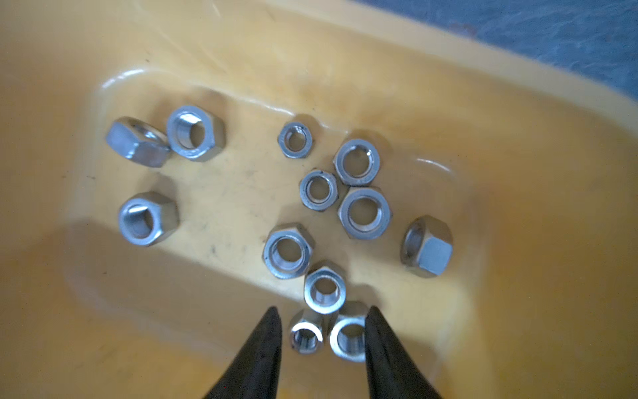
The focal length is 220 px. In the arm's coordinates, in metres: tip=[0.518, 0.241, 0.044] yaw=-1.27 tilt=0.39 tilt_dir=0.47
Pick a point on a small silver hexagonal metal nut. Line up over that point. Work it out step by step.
Small silver hexagonal metal nut: pixel (304, 330)
Going straight down, the gripper lands at: (323, 303)
Error right in the picture ~ -0.011 m
Error up in the picture ~ -0.019 m
Picture right, in the arm's axes = (cos(yaw), sin(yaw)) = (cos(-1.27), sin(-1.27)) = (0.296, -0.955)
Picture up, in the arm's axes = (-sin(yaw), cos(yaw)) = (0.955, 0.296)
Move = error right * picture right + error up * picture up = -0.011 * (0.296, -0.955) + (-0.019) * (0.955, 0.296) = (-0.021, 0.005) m
New position = tip + move = (0.518, 0.241) + (-0.021, 0.005) = (0.497, 0.246) m
Distance to move = sqrt((-0.021)**2 + 0.005**2) = 0.022 m
Already lined up (within 0.02 m)? 0.022 >= 0.02, so no
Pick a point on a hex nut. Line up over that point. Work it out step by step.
Hex nut: pixel (134, 139)
Going straight down, the gripper lands at: (323, 303)
Error right in the picture ~ -0.084 m
Error up in the picture ~ 0.073 m
Picture right, in the arm's axes = (cos(yaw), sin(yaw)) = (cos(-1.27), sin(-1.27)) = (0.296, -0.955)
Picture up, in the arm's axes = (-sin(yaw), cos(yaw)) = (0.955, 0.296)
Move = error right * picture right + error up * picture up = -0.084 * (0.296, -0.955) + 0.073 * (0.955, 0.296) = (0.045, 0.102) m
New position = tip + move = (0.518, 0.241) + (0.045, 0.102) = (0.563, 0.343) m
Distance to move = sqrt(0.045**2 + 0.102**2) = 0.111 m
Already lined up (within 0.02 m)? 0.111 >= 0.02, so no
